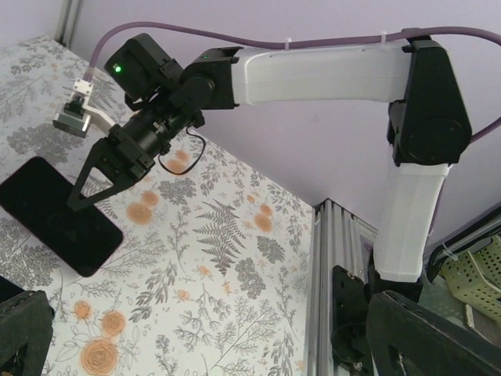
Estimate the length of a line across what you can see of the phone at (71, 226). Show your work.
Real span ~ 14.9 cm
Opposite edges: (13, 174), (106, 258)
Apparent span = sqrt((106 - 13)**2 + (258 - 174)**2) = 125 px
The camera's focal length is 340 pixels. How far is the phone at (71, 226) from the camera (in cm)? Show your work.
Depth = focal length * real span / apparent span = 340 * 14.9 / 125 = 40.5 cm
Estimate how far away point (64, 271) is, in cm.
41.2
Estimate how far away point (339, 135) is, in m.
0.735
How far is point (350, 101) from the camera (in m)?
0.690
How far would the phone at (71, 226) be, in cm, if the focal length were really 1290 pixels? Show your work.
Depth = focal length * real span / apparent span = 1290 * 14.9 / 125 = 153.8 cm
